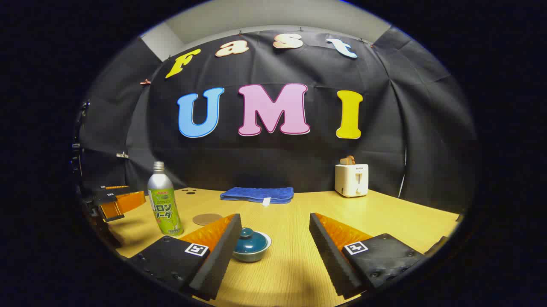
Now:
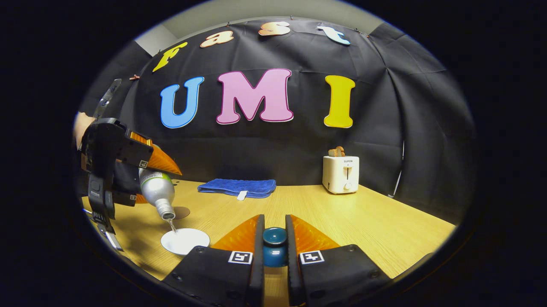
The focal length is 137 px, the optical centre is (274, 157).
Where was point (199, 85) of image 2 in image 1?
[219, 95]
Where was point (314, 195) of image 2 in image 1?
[330, 199]
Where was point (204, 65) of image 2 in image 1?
[222, 75]
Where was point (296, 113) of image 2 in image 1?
[312, 126]
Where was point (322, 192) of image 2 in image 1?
[337, 197]
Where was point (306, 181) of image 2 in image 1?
[320, 187]
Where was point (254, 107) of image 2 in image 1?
[275, 120]
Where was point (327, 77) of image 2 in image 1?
[339, 92]
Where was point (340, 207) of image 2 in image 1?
[355, 207]
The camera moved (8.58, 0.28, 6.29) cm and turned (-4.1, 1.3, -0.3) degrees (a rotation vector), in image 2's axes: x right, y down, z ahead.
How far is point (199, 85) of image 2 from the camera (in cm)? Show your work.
In image 1: (219, 95)
Lens distortion: too large to triangulate
Depth ≈ 60.2 cm
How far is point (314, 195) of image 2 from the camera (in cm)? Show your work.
In image 1: (330, 199)
Lens distortion: too large to triangulate
Depth ≈ 55.1 cm
